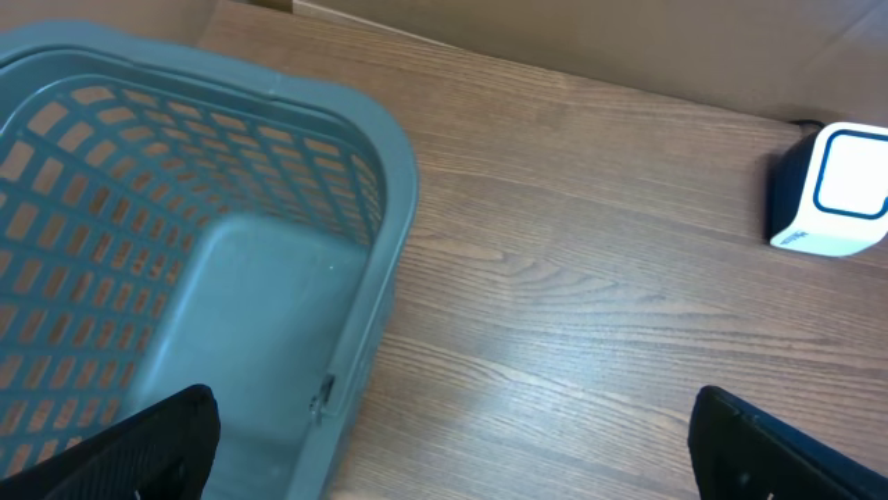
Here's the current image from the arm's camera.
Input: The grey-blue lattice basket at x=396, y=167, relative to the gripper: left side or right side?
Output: left
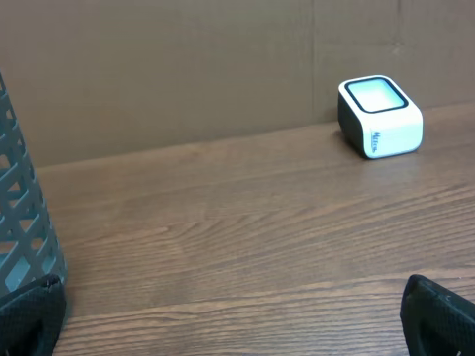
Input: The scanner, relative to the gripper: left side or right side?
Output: right
